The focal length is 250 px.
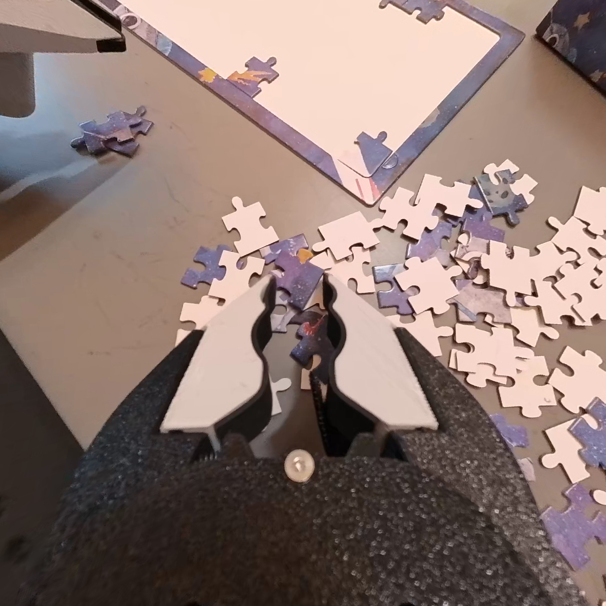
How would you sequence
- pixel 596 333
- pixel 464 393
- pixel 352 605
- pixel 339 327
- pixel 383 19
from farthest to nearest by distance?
pixel 383 19 > pixel 596 333 > pixel 339 327 > pixel 464 393 > pixel 352 605

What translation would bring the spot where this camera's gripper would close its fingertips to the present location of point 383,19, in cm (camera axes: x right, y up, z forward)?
(6.9, 22.5, 6.3)

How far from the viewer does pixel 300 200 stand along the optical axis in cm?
17.4

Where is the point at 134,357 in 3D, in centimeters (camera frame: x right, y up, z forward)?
(-9.7, -3.2, 14.7)

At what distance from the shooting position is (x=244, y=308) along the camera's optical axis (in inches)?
4.12

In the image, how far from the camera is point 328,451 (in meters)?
0.137

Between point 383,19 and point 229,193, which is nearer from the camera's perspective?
point 229,193

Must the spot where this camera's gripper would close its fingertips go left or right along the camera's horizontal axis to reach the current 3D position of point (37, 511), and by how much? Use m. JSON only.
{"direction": "left", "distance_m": 0.117}

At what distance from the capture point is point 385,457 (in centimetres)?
6.6

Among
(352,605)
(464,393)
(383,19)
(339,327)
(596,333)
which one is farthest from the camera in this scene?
(383,19)

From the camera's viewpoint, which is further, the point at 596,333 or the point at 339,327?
the point at 596,333

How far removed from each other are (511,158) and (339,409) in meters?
0.226

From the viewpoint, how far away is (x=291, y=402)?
0.143m

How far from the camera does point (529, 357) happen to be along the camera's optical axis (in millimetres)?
144

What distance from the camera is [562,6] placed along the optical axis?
0.639ft

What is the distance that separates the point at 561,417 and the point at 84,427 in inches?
10.39

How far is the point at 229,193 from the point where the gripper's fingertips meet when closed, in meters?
0.080

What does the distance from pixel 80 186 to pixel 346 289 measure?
19.3 cm

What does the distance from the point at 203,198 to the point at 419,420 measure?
0.580ft

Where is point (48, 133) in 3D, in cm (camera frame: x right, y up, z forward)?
(-18.2, 12.2, 18.2)

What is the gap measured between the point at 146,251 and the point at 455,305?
0.198m

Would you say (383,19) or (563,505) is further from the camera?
(383,19)

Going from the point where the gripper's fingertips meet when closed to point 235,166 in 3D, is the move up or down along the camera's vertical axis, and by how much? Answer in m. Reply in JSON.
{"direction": "up", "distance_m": 0.081}

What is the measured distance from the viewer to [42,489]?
0.381 feet

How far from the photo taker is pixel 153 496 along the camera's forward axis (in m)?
0.047

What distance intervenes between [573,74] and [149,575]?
36.9cm

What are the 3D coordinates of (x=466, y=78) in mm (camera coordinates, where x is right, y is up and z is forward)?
(129, 178, 201)
